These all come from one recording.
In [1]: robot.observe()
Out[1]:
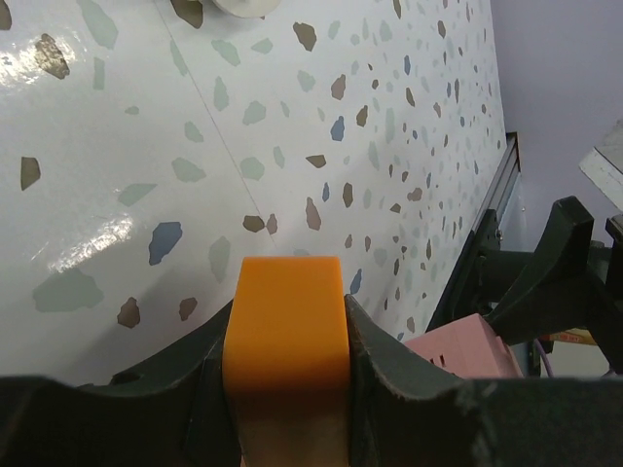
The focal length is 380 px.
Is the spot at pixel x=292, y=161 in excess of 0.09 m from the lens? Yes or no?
Yes.
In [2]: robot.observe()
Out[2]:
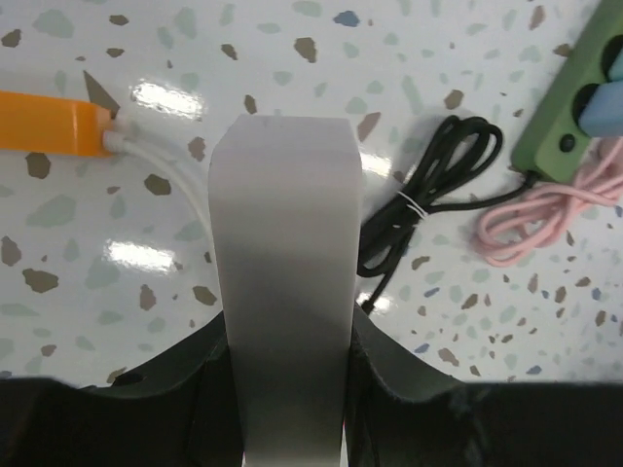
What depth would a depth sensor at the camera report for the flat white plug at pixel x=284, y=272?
~0.09 m.
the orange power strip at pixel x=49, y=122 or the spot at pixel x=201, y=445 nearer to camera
The spot at pixel x=201, y=445.
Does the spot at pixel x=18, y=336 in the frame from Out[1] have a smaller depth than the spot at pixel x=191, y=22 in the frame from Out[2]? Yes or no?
Yes.
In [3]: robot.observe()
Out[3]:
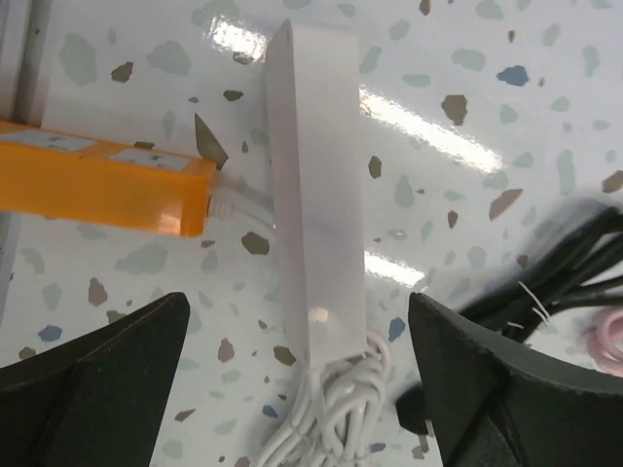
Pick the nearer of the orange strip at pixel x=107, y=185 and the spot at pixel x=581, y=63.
The orange strip at pixel x=107, y=185.
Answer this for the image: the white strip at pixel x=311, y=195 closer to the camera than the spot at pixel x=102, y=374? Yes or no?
No.
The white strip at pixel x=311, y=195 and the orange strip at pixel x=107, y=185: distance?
~0.09 m.
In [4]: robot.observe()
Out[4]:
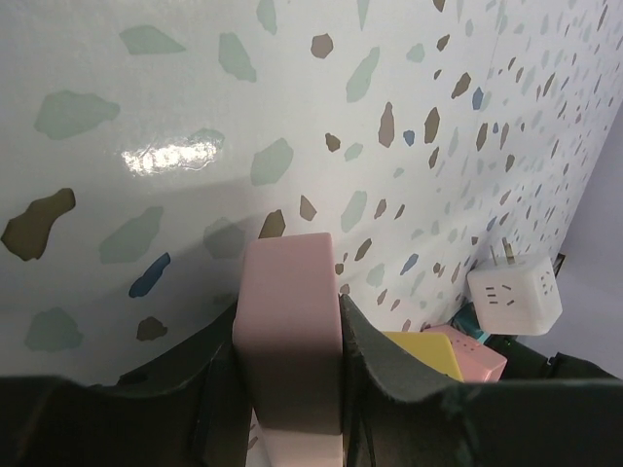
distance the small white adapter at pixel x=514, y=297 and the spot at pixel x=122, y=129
~0.31 m.
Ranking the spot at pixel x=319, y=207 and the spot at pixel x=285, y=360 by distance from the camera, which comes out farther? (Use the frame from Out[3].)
The spot at pixel x=285, y=360.
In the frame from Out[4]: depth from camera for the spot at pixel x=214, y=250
~0.13 m.
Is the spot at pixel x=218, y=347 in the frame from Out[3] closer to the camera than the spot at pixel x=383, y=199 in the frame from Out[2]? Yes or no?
Yes.
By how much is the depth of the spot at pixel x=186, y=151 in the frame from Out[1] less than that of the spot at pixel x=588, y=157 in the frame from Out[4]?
0.39 m.
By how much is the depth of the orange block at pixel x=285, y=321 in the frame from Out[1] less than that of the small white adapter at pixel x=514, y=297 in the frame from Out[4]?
0.21 m.
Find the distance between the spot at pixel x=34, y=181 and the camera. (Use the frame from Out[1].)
~0.11 m.
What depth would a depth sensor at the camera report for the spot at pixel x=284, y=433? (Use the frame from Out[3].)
~0.27 m.
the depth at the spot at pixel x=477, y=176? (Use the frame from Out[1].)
~0.48 m.
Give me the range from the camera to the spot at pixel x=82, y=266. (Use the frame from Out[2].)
~0.27 m.
